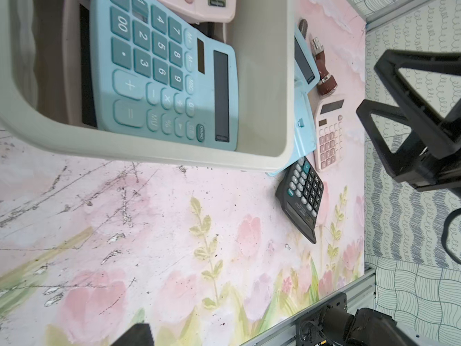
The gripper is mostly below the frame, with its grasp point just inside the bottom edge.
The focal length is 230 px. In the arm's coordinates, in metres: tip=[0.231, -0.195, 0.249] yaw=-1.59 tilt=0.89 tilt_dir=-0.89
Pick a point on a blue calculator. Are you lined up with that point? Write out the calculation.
Blue calculator: at (165, 81)
Spot straight below the gripper: (120, 259)
Offset right in the image ≈ 0.014 m
Offset up in the image ≈ 0.164 m
Image right, in the arm's axes = (cos(yaw), sin(yaw)) = (cos(-1.59), sin(-1.59)) = (-0.019, -1.000)
Image up, in the arm's axes = (-sin(yaw), cos(yaw)) = (1.000, -0.019)
Move = offset right × image right + offset up × image up = 0.014 × (-0.019, -1.000) + 0.164 × (1.000, -0.019) = (0.164, -0.017) m
New position = tip + move = (0.231, -0.195) + (0.164, -0.017) = (0.395, -0.212) m
Distance to move = √(0.164² + (-0.017)²) = 0.165 m
Lined up (within 0.02 m)? 0.165 ≥ 0.02, so no
